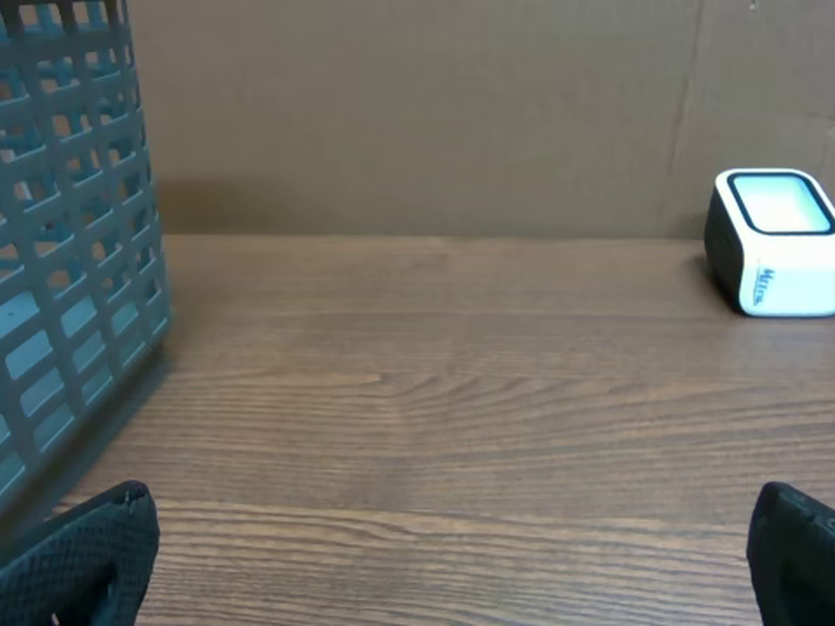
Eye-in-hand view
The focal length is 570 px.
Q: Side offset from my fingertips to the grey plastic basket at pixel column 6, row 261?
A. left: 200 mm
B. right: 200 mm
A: A
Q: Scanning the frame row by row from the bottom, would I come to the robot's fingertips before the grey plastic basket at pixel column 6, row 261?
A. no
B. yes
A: B
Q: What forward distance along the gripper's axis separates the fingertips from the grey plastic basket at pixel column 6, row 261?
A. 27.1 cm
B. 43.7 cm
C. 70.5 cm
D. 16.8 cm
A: D
